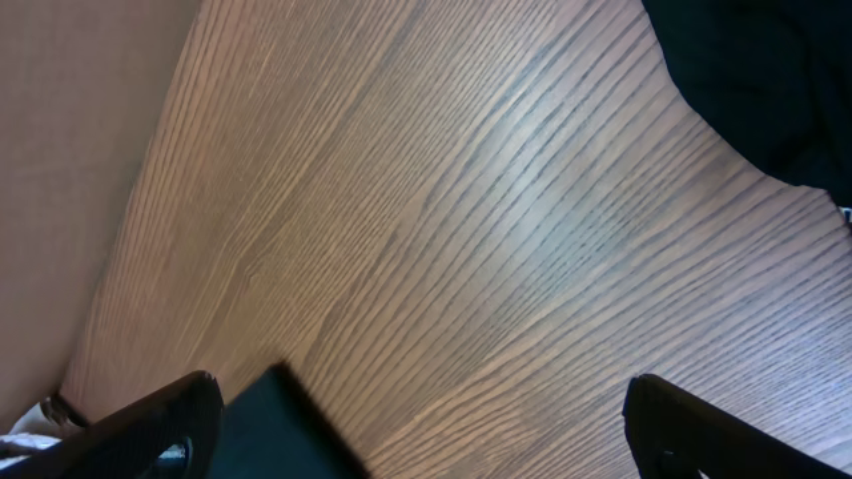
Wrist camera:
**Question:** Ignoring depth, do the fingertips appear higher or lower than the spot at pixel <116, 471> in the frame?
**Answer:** The fingertips are higher in the frame.

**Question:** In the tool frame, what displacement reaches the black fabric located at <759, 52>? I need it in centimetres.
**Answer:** It's 17.0 centimetres right, 6.7 centimetres up and 16.5 centimetres forward in the gripper's frame.

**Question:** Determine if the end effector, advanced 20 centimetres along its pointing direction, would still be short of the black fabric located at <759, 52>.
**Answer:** No.

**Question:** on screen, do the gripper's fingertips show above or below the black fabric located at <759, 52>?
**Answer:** In the camera image, the gripper's fingertips are below the black fabric located at <759, 52>.

